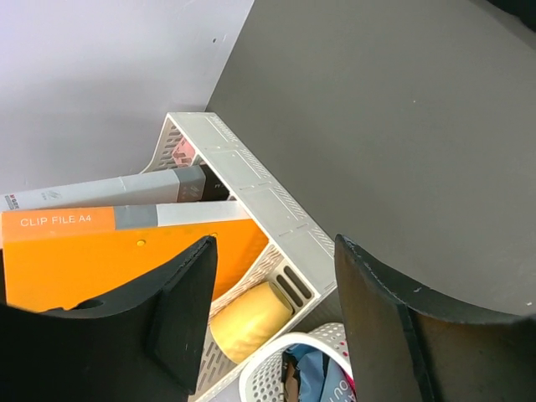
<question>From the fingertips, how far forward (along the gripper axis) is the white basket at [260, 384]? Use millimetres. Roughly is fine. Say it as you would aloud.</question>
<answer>Twenty-four millimetres.</answer>
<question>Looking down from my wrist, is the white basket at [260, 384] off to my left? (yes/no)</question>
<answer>Yes.</answer>
